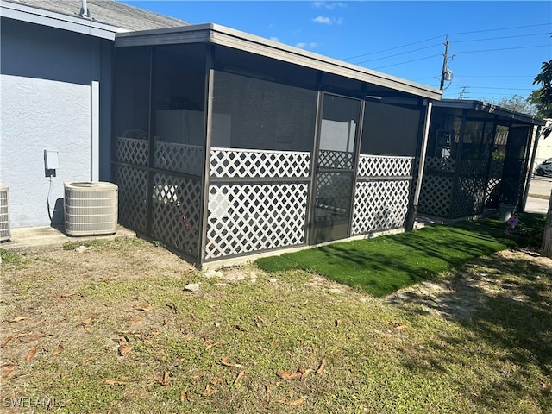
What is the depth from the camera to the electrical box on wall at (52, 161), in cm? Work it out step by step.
Edge pixels: (51, 150), (51, 170)
Physical size across the view ~ 30.2 cm
Size in pixels = 170 - 150 = 20 px
Focal length ~ 400 px
Distance from the camera = focal length * physical size / size in pixels = 400 * 30.2 / 20 = 604.0 cm
